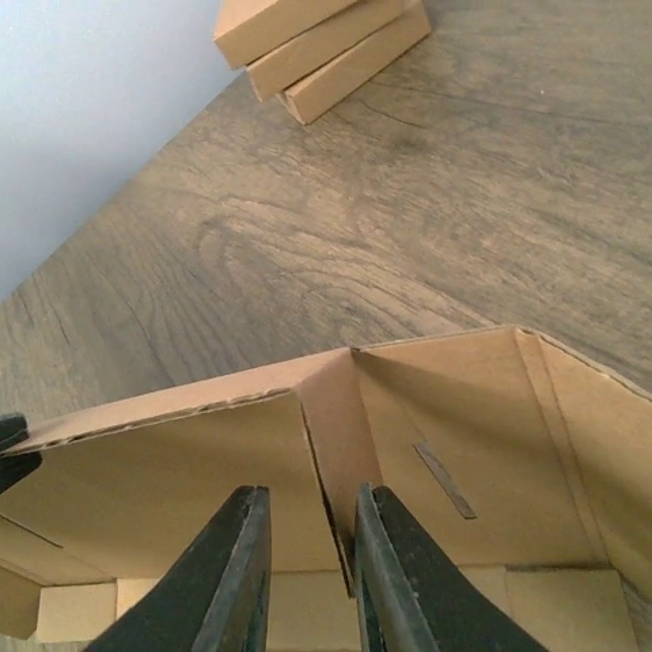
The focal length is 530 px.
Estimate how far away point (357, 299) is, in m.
0.320
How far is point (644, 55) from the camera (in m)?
0.312
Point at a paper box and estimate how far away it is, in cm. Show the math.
Pixel: (322, 88)
Edges: (350, 49), (370, 76)
Size in the image = √((370 − 350)² + (76 − 49)²) = 34 px
Actual size ≈ 2.9 cm
Distance from the camera = focal length × actual size ÷ size in the image = 530 × 2.9 ÷ 34 = 45.2 cm
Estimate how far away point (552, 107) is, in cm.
32.7
